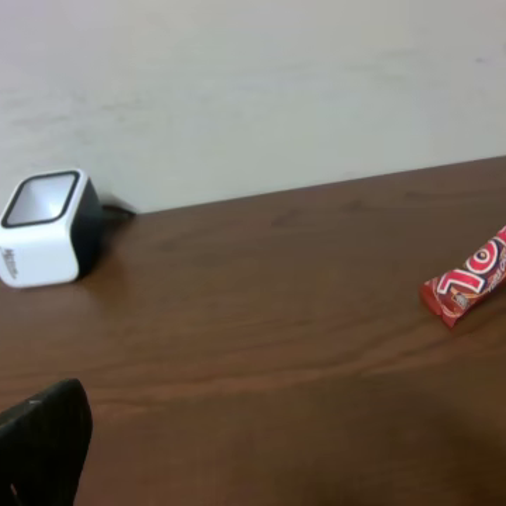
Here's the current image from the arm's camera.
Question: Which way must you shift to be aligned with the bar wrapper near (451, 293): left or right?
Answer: right

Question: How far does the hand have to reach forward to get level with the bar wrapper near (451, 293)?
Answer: 0.223 metres

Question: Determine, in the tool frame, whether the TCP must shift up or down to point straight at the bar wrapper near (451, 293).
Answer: down

